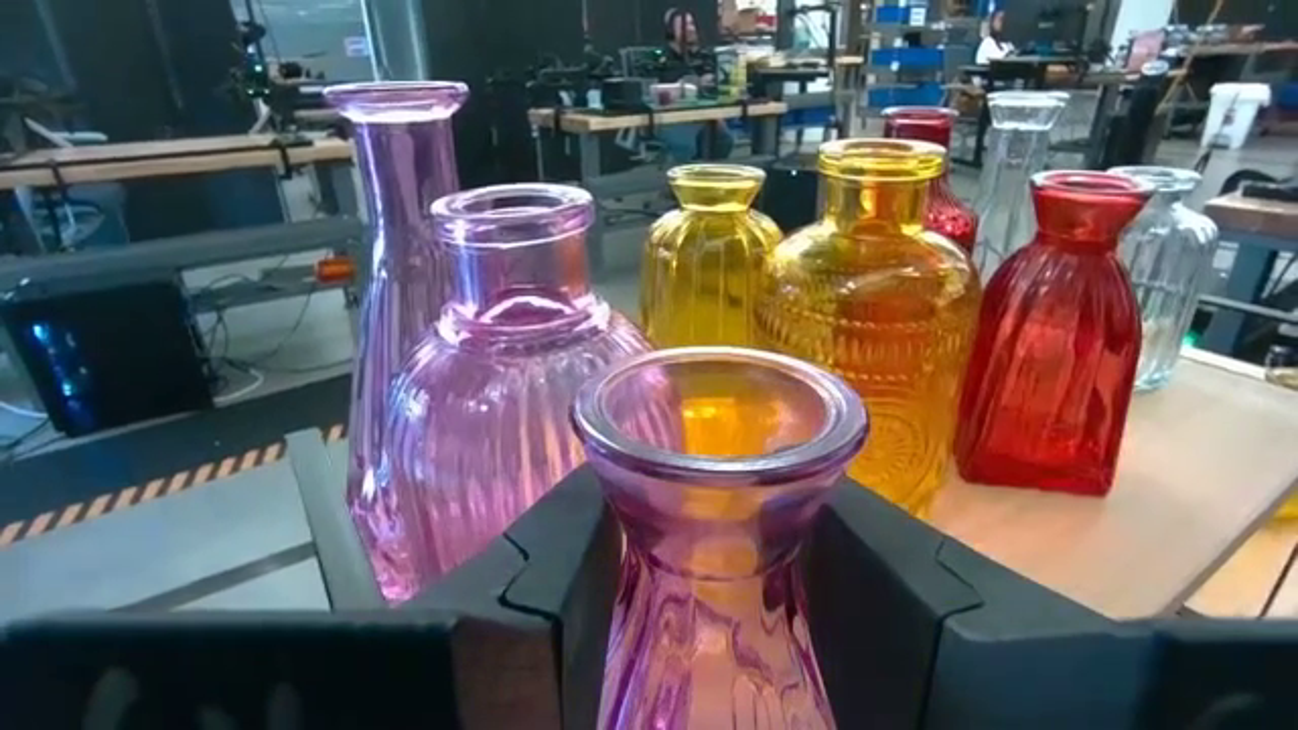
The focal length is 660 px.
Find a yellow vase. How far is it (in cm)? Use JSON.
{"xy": [873, 295], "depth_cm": 17.7}
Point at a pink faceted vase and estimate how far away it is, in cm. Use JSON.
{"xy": [710, 668], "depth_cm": 8.5}
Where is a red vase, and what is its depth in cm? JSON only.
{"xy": [1057, 343], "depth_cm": 22.9}
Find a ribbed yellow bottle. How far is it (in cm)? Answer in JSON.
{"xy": [710, 244], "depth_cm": 23.1}
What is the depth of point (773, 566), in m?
0.081
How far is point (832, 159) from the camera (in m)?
0.182
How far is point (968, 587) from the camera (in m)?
0.064
